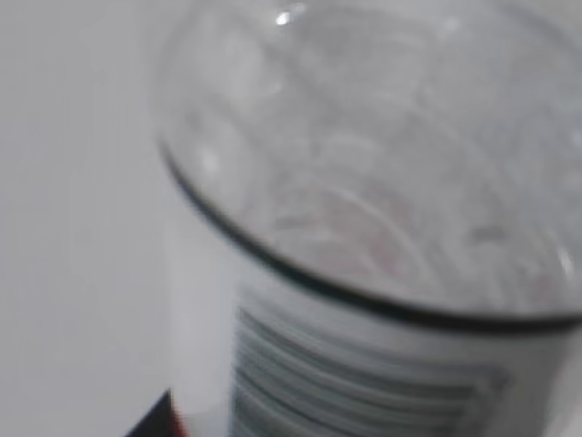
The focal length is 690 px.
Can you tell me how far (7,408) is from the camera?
297 mm

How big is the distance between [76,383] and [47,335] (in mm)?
25

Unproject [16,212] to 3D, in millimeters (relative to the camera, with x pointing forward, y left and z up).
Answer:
(308, 119, 2)

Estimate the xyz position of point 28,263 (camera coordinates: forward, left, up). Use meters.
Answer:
(0.308, 0.113, -0.020)

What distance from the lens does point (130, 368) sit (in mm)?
314

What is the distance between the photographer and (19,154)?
0.312m

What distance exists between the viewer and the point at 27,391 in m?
0.301

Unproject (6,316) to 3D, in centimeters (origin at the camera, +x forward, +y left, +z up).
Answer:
(30.1, 12.0, -4.1)

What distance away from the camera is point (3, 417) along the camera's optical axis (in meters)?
0.295

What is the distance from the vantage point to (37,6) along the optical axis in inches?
12.58

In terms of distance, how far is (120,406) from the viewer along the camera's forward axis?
313 mm

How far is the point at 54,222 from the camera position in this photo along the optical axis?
31.3 centimetres

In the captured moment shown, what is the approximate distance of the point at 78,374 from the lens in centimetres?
30.9
